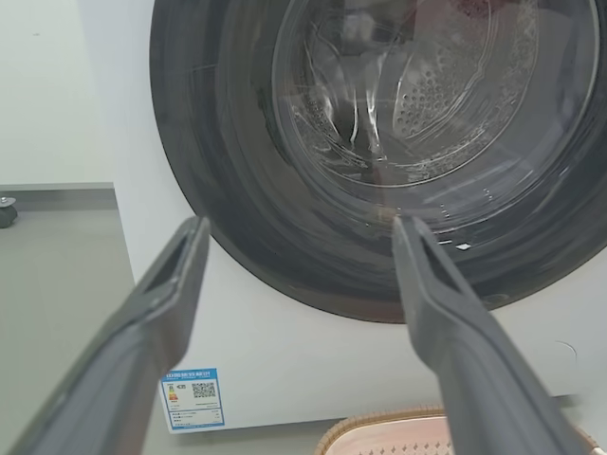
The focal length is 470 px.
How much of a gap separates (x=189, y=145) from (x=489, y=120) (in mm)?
311

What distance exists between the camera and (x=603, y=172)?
459 mm

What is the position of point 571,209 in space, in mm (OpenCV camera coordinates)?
(277, -18, 478)

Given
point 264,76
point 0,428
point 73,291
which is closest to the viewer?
point 264,76

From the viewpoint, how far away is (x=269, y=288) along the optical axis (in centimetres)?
54.0

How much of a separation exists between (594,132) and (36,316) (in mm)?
830

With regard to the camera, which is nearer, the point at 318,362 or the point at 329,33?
the point at 329,33

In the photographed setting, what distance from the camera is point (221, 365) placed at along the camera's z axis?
0.59 meters

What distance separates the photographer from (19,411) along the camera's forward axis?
61.7 cm

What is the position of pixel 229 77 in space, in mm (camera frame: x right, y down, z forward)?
(-64, -131, 402)

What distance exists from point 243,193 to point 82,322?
0.47m

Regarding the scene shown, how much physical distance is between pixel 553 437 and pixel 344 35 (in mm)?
424

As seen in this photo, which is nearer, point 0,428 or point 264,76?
point 264,76

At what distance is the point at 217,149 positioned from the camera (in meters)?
0.43

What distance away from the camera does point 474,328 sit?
0.08 meters

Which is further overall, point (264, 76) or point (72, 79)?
point (72, 79)

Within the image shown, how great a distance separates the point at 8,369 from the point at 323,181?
21.98 inches

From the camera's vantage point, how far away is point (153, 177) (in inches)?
17.82

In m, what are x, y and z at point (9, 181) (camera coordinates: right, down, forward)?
(-0.653, -0.103, 1.019)

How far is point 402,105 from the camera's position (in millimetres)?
482

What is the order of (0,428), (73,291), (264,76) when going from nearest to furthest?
(264,76)
(0,428)
(73,291)

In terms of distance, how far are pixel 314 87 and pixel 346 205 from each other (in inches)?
4.87

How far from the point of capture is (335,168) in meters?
0.48
